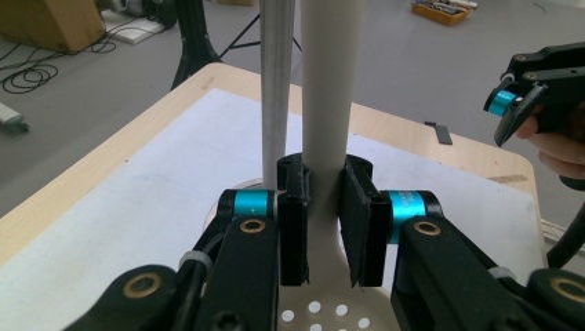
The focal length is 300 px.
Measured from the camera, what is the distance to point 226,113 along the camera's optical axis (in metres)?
0.470

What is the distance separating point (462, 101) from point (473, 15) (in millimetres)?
1451

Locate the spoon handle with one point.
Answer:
(329, 88)

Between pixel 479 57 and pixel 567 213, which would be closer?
pixel 567 213

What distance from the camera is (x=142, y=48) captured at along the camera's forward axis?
1.837 metres

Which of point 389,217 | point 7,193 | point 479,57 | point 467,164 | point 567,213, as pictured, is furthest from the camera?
point 479,57

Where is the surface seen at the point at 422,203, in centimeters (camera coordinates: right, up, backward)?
(3.3, -1.0, -7.5)

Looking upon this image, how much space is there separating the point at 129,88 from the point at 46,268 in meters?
1.496

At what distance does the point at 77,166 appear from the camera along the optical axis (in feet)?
1.306

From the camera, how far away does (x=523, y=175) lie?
0.443 metres

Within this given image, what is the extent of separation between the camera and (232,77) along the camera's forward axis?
1.854 feet

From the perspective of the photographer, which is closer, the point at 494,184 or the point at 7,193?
the point at 494,184

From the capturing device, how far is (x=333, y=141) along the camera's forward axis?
0.086m

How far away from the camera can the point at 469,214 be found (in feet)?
1.210

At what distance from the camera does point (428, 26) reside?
2365 mm

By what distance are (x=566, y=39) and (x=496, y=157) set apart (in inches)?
111.99

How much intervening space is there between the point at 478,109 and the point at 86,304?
6.198 feet

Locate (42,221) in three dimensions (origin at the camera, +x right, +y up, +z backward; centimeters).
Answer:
(-28.0, -6.3, -33.2)
